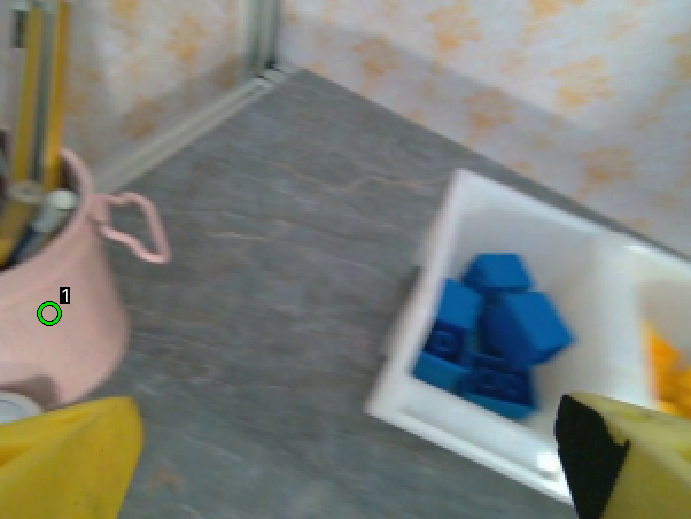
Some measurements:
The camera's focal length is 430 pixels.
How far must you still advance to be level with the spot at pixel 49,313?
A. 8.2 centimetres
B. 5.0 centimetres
A
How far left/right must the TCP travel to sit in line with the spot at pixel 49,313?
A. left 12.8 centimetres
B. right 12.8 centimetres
A
